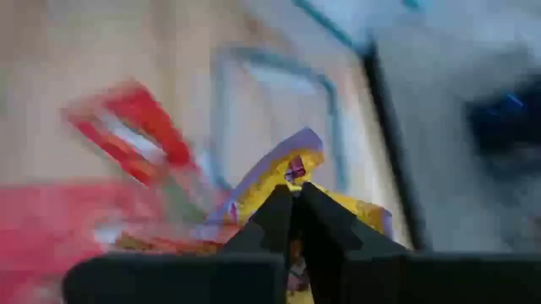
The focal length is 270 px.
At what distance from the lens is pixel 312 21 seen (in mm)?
409

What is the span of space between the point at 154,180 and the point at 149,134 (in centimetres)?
4.0

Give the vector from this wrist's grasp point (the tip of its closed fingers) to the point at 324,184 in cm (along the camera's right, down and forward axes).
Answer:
(5.5, 2.0, 22.5)

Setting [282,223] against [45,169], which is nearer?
[282,223]

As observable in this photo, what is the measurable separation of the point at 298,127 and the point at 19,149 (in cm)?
25.8

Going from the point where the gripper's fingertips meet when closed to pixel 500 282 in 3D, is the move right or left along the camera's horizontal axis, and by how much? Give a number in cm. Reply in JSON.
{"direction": "right", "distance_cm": 1.9}

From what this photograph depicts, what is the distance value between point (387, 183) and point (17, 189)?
0.408 metres

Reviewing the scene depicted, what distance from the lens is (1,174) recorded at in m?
0.180

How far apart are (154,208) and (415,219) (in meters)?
0.376

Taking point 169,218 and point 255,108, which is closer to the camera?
point 169,218

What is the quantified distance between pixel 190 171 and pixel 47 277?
0.116 meters

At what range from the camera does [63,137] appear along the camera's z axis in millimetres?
201

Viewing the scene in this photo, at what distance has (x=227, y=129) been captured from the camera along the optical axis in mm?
277

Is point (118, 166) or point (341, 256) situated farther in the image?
point (118, 166)

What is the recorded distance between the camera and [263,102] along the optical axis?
0.314 meters

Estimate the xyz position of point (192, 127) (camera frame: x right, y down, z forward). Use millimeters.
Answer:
(-73, -24, 255)

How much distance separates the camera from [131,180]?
0.213 meters

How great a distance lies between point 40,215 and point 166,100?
0.425 ft

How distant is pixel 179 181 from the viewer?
0.754ft

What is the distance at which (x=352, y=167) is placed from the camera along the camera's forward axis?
0.374 metres

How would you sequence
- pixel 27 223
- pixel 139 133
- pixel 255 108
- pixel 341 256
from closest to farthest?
1. pixel 341 256
2. pixel 27 223
3. pixel 139 133
4. pixel 255 108

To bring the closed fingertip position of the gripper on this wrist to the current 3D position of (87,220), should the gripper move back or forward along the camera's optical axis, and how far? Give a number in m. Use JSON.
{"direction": "forward", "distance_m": 0.079}

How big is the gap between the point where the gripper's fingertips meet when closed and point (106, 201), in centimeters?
15.9

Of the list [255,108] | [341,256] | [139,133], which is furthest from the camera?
[255,108]

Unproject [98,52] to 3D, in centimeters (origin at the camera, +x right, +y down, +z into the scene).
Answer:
(-14.9, -8.7, 23.5)

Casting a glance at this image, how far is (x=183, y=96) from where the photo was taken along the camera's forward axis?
10.34 inches

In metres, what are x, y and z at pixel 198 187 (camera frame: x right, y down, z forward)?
(-0.063, 0.030, 0.238)
